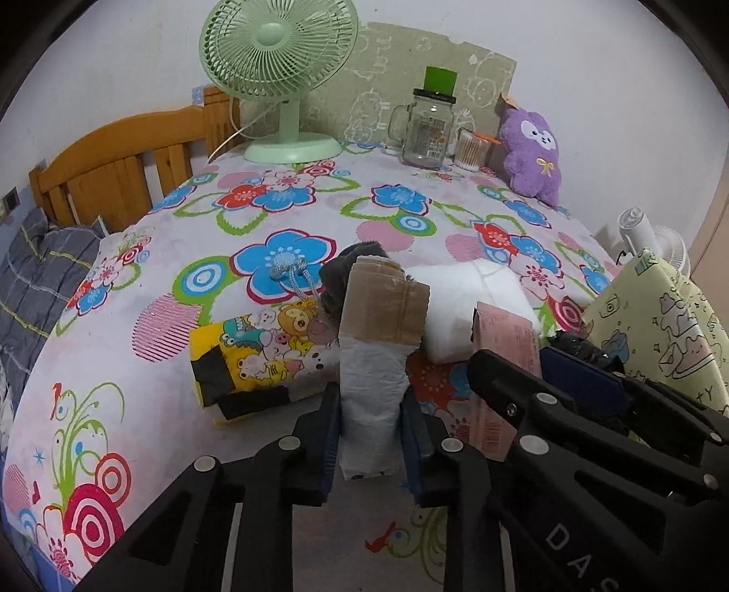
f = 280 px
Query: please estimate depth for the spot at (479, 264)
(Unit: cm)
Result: ~19.0 centimetres
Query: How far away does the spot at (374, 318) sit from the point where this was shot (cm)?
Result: ~10.9 centimetres
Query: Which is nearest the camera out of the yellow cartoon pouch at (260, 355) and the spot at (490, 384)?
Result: The spot at (490, 384)
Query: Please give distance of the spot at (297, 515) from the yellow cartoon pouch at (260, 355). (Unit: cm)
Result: ~7.7 centimetres
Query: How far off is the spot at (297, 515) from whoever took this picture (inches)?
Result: ~3.9 inches
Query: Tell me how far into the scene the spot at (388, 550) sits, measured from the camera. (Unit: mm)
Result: ~93 millimetres
